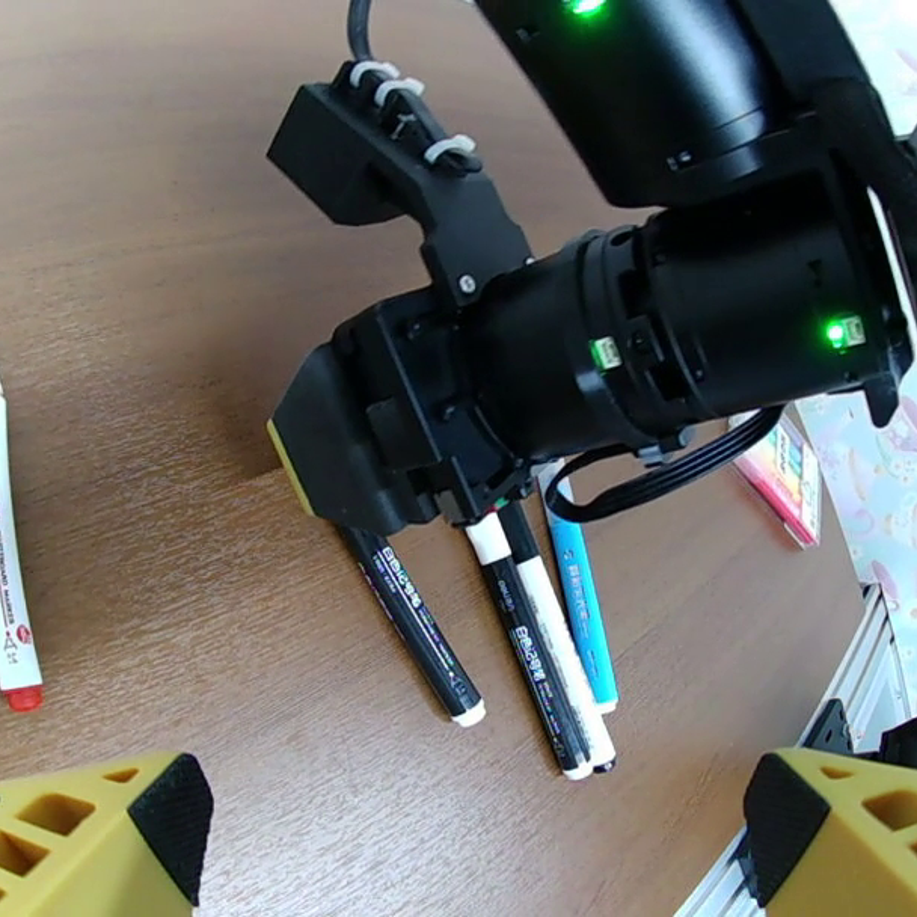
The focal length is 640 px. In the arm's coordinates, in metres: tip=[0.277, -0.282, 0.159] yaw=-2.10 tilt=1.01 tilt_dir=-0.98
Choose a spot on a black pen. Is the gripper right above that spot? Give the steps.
Black pen: pixel (388, 578)
Spot straight below the gripper: (248, 741)
Offset right in the picture ~ 0.048 m
Offset up in the picture ~ 0.068 m
Picture right, in the arm's axes = (cos(yaw), sin(yaw)) = (cos(-2.10), sin(-2.10)) = (-0.505, -0.863)
Picture up, in the arm's axes = (-sin(yaw), cos(yaw)) = (0.863, -0.505)
Move = offset right * picture right + offset up * picture up = 0.048 * (-0.505, -0.863) + 0.068 * (0.863, -0.505) = (0.034, -0.076) m
Goal = tip + move = (0.277, -0.282) + (0.034, -0.076) = (0.311, -0.358) m
Length of the move = sqrt(0.034**2 + (-0.076)**2) = 0.083 m
Lined up (within 0.02 m)? 0.083 >= 0.02, so no
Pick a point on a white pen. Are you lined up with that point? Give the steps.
White pen: pixel (11, 635)
Spot straight below the gripper: (248, 741)
Offset right in the picture ~ -0.091 m
Offset up in the picture ~ 0.022 m
Picture right, in the arm's axes = (cos(yaw), sin(yaw)) = (cos(-2.10), sin(-2.10)) = (-0.505, -0.863)
Picture up, in the arm's axes = (-sin(yaw), cos(yaw)) = (0.863, -0.505)
Move = offset right * picture right + offset up * picture up = -0.091 * (-0.505, -0.863) + 0.022 * (0.863, -0.505) = (0.065, 0.067) m
Goal = tip + move = (0.277, -0.282) + (0.065, 0.067) = (0.342, -0.215) m
Length of the move = sqrt(0.065**2 + 0.067**2) = 0.093 m
Lined up (within 0.02 m)? 0.093 >= 0.02, so no
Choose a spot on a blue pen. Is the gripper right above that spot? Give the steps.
Blue pen: pixel (584, 632)
Spot straight below the gripper: (248, 741)
Offset right in the picture ~ 0.159 m
Offset up in the picture ~ 0.056 m
Picture right, in the arm's axes = (cos(yaw), sin(yaw)) = (cos(-2.10), sin(-2.10)) = (-0.505, -0.863)
Picture up, in the arm's axes = (-sin(yaw), cos(yaw)) = (0.863, -0.505)
Move = offset right * picture right + offset up * picture up = 0.159 * (-0.505, -0.863) + 0.056 * (0.863, -0.505) = (-0.032, -0.165) m
Goal = tip + move = (0.277, -0.282) + (-0.032, -0.165) = (0.245, -0.447) m
Length of the move = sqrt((-0.032)**2 + (-0.165)**2) = 0.168 m
Lined up (within 0.02 m)? 0.168 >= 0.02, so no
